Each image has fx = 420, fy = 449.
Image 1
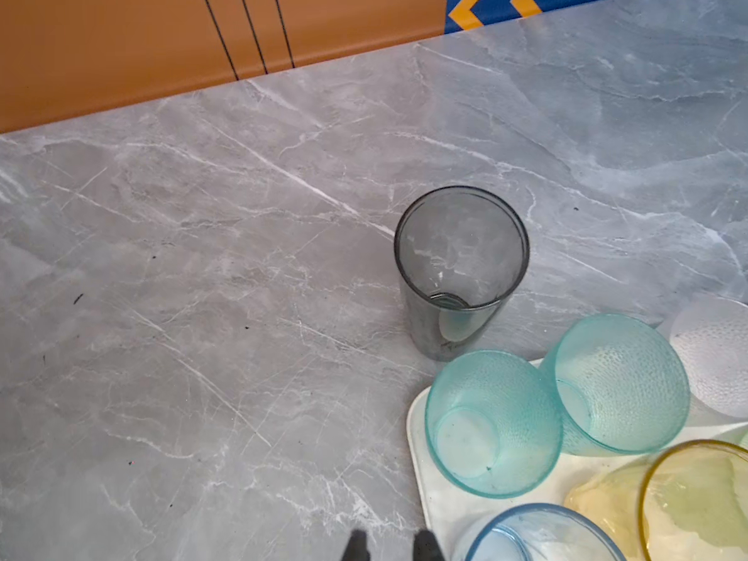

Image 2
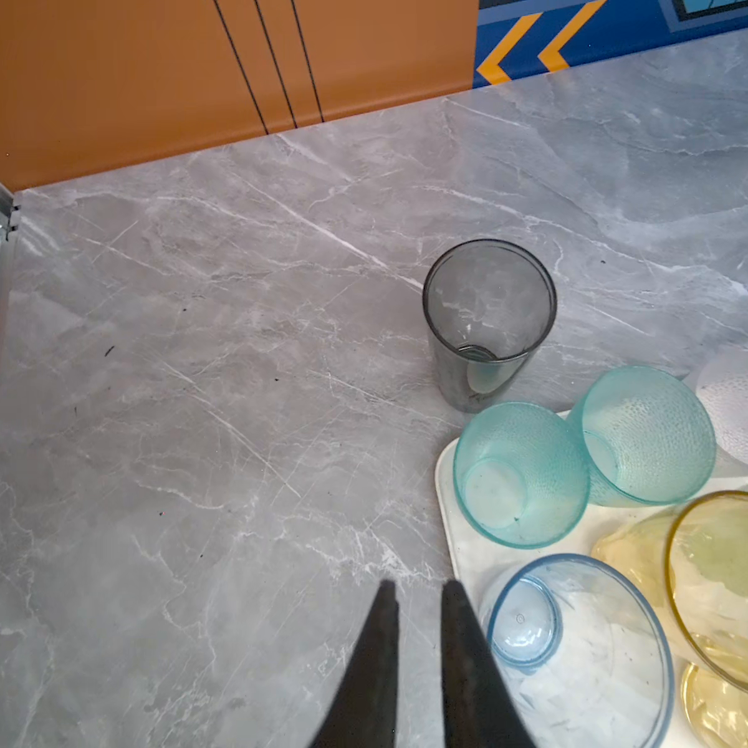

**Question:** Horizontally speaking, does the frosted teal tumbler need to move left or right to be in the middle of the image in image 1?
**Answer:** Left.

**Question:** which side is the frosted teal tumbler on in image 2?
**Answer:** Right.

